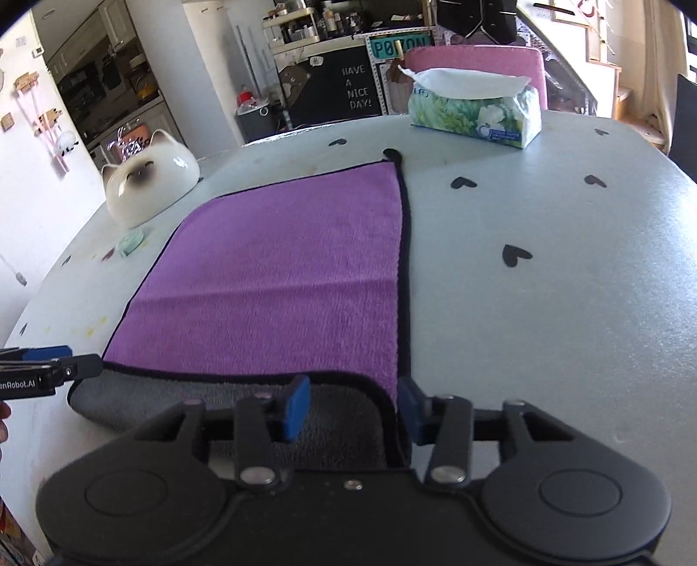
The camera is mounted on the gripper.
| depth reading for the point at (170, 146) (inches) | 16.4 |
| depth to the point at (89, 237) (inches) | 19.9 |
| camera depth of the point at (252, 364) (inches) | 8.2 |
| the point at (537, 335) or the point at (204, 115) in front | point at (537, 335) |
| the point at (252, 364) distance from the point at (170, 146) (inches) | 16.8 |
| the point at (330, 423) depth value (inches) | 6.3 |
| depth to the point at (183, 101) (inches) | 67.0 |
